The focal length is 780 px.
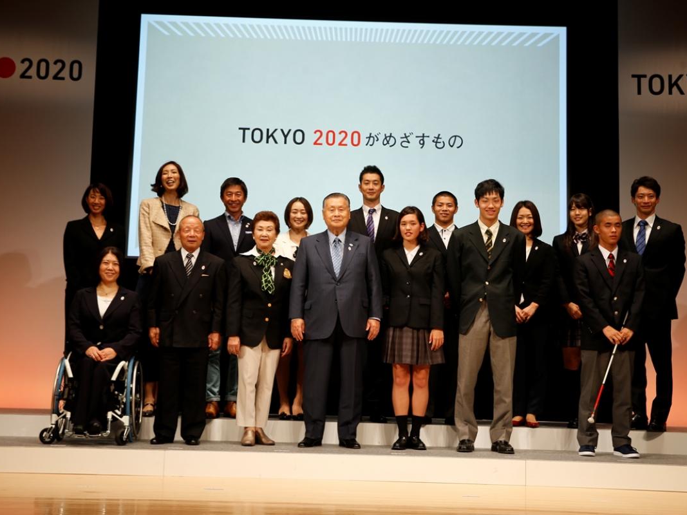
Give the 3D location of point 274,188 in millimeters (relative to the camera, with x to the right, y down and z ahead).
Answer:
(-509, -512, 5734)

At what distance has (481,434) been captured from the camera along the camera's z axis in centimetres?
473

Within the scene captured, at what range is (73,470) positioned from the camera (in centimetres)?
418

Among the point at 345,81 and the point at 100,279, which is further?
the point at 345,81

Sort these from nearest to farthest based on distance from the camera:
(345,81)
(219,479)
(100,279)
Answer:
(219,479) < (100,279) < (345,81)

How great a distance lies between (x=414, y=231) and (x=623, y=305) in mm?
1276

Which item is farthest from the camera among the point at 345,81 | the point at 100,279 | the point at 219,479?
the point at 345,81

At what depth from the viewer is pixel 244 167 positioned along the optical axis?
18.9 ft

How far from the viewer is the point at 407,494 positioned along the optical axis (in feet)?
12.2

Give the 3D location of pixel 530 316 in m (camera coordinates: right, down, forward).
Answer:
(1.15, 0.36, 4.76)

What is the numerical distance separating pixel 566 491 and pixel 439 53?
132 inches

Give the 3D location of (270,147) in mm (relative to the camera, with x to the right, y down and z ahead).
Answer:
(-547, -823, 5781)

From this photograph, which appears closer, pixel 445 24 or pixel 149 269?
pixel 149 269

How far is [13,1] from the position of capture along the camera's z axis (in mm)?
6234

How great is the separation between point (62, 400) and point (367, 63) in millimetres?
3235

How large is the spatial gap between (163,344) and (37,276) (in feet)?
6.86

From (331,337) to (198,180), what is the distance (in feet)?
6.07

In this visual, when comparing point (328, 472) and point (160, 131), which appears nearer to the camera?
point (328, 472)

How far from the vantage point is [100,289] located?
4.69 meters

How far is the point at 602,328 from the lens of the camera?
14.5ft

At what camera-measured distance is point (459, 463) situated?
416cm

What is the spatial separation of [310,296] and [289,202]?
2.85 feet

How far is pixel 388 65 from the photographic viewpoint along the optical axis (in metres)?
5.85
